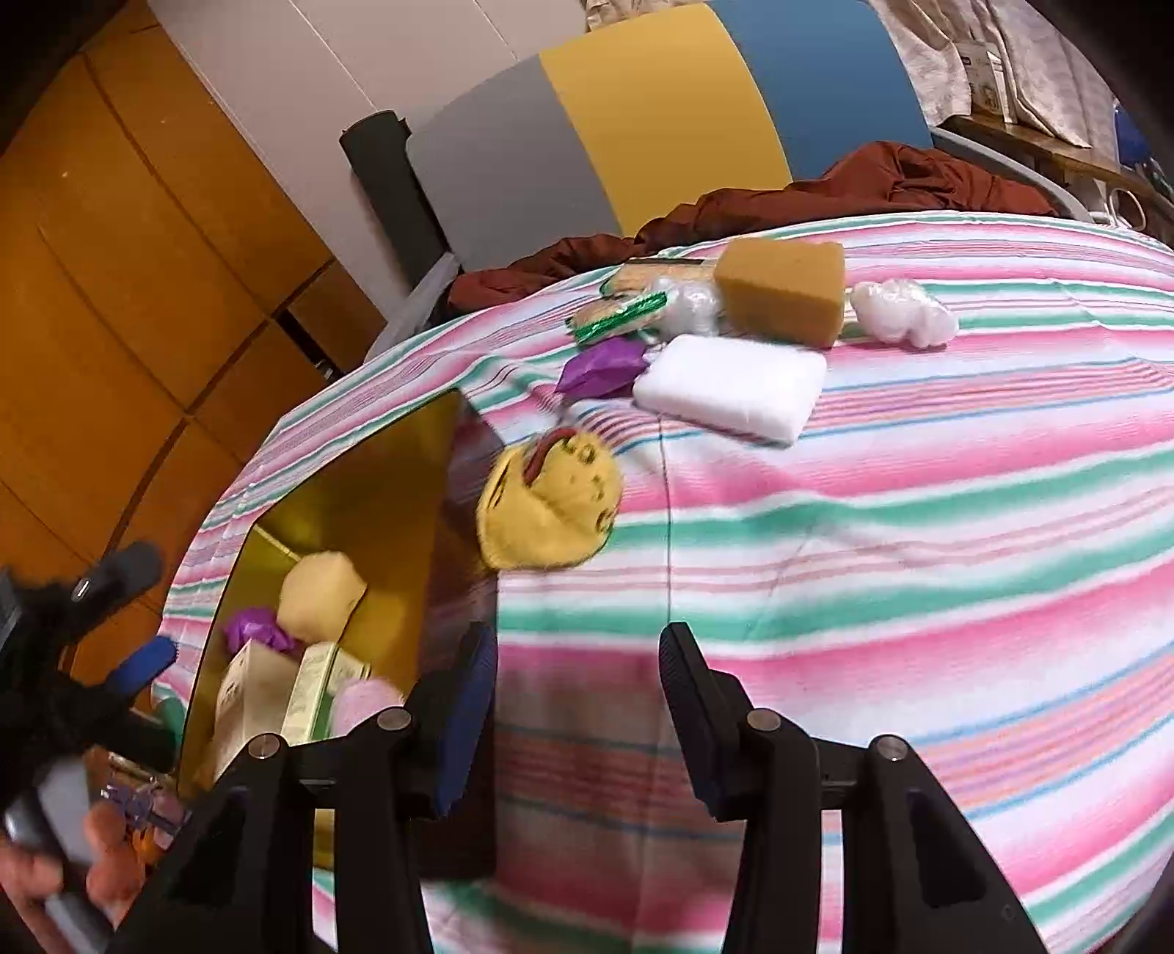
Of the rust-red cloth at (843, 183) and the purple packet at (599, 366), the more remote from the camera is the rust-red cloth.
When the yellow plush at (551, 505) and the green-banded pack at (624, 312) are compared by distance to the camera, the closer is the yellow plush.
As the crow flies, the purple packet at (599, 366) to the white block at (734, 386) is 7.9 cm.
The width across the yellow plush at (551, 505) works out to 7.1 cm.
Seen from the camera, the brown sponge at (781, 290) lies at a depth of 20.8 cm.
